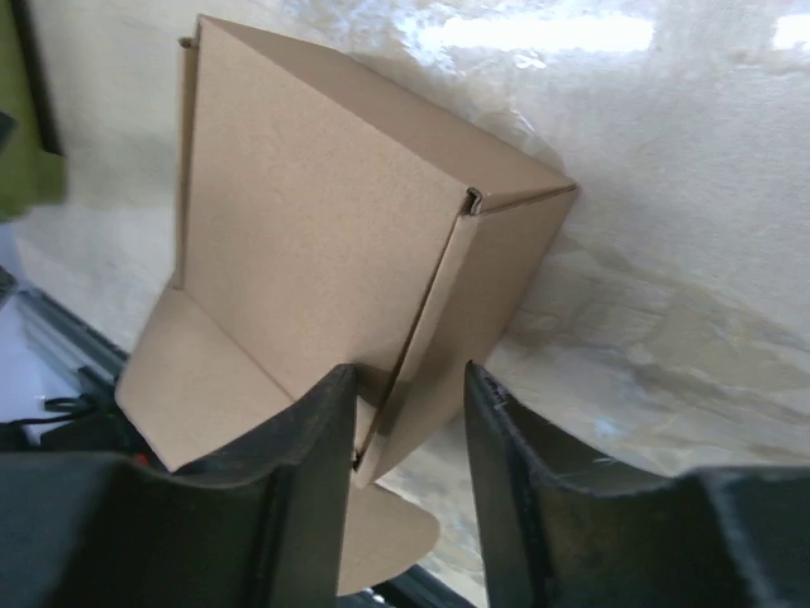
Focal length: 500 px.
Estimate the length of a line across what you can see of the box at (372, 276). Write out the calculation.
Actual span: about 12.4 cm
Edge pixels: (178, 240), (515, 303)
Apparent span = sqrt((515 - 178)^2 + (303 - 240)^2) = 343 px
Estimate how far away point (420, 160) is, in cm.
10.8
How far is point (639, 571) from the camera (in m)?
0.04
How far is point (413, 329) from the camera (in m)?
0.12
